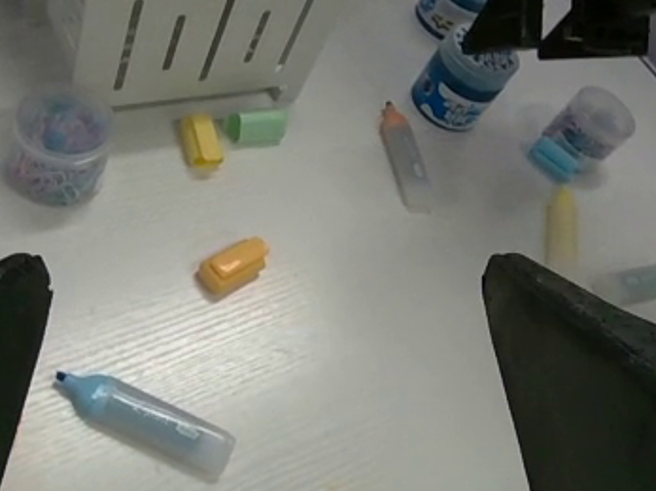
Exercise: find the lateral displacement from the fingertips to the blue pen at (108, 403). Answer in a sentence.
The left/right gap between the gripper fingers and the blue pen at (108, 403) measures 9.1 cm to the left.
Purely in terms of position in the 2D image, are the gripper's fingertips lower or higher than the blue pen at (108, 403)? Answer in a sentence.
The gripper's fingertips are higher in the 2D image.
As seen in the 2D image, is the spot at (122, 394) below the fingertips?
Yes.
